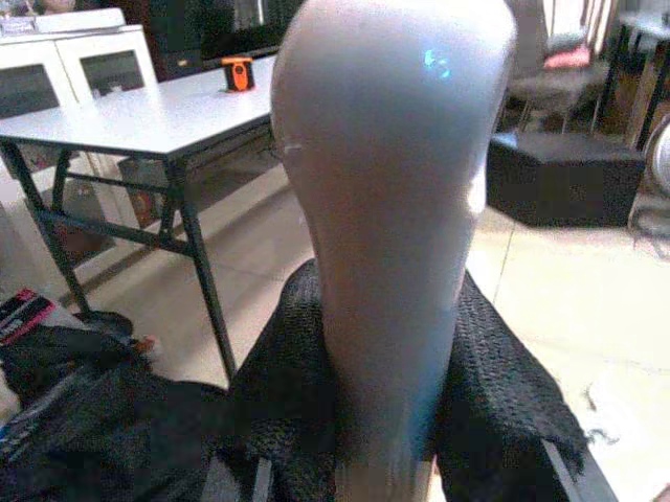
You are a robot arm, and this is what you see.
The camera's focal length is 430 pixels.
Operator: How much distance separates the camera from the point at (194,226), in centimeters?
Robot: 80.9 centimeters.
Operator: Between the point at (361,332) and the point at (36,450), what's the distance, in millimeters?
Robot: 990 millimeters.
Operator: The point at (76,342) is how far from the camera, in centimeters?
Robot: 90.5 centimeters.
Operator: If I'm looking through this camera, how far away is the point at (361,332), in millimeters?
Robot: 58 millimeters.
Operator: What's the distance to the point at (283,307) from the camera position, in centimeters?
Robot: 7.2 centimeters.
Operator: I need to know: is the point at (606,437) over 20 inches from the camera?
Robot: Yes.
